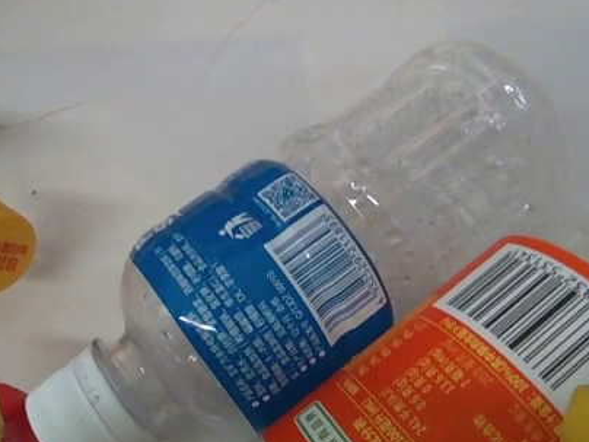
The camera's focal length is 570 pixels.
- Need the farther of pixel column 127, row 149 and pixel column 392, row 295 from the camera.
- pixel column 127, row 149
- Compare pixel column 398, row 63 with the blue-labelled bottle seen at column 260, row 292: which one is closer to the camera?
- the blue-labelled bottle seen at column 260, row 292
- Give the depth of pixel column 191, row 404 relative to the camera. Use millimeters.
- 151 mm
- What's the camera depth reading for the orange-labelled bottle seen at column 493, row 394 in millimeters?
- 112 mm
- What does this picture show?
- A clear plastic bottle with a blue label and a white cap lies on a pale surface, next to an orange-labelled item with a barcode and partly visible red and yellow objects.
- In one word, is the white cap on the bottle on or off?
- On
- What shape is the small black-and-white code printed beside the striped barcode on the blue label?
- The small code is square.
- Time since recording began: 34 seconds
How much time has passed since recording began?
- 34 seconds
